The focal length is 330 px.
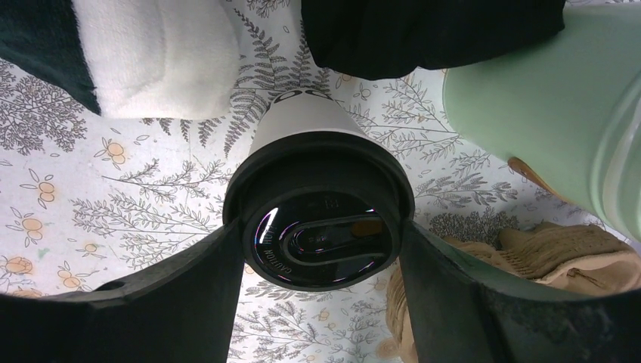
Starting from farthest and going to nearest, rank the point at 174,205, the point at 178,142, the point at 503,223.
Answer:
the point at 503,223
the point at 174,205
the point at 178,142

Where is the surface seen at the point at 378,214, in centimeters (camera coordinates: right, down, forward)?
(2.3, 1.2, 13.8)

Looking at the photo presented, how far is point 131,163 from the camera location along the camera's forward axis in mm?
243

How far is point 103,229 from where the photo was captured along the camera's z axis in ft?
0.861

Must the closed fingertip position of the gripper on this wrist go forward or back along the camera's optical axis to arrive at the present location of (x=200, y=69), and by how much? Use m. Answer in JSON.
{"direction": "forward", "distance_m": 0.031}

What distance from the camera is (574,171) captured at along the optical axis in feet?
0.503

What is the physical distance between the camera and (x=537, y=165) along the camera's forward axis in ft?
0.592

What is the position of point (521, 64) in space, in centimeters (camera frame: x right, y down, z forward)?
(11.1, -6.8, 18.2)

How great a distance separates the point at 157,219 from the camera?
0.873ft

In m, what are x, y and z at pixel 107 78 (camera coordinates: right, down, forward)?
(-0.103, -0.051, 0.155)

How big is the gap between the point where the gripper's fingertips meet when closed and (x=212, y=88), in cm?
11.1

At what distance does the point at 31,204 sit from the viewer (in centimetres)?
24.4

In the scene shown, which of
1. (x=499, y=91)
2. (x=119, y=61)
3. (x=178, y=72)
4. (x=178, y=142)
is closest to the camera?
(x=119, y=61)

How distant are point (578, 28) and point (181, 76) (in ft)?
0.673

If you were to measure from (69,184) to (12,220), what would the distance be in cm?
5.5

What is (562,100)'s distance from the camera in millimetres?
154

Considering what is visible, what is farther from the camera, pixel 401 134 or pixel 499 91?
pixel 401 134

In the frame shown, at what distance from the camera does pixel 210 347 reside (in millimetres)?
101

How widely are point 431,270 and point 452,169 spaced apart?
20.9 cm

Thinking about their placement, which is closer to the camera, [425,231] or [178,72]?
[425,231]

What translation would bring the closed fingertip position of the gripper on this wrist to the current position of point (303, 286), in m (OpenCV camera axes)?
(-0.009, 0.031, 0.010)

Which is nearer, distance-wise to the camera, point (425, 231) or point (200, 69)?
point (425, 231)

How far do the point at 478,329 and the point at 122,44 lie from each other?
0.541 ft

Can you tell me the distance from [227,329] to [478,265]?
8.9 cm

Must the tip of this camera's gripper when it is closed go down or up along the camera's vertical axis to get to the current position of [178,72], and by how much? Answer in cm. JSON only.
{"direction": "up", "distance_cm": 7.8}

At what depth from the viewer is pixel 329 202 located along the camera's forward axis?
13.5cm

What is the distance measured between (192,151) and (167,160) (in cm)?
2.0
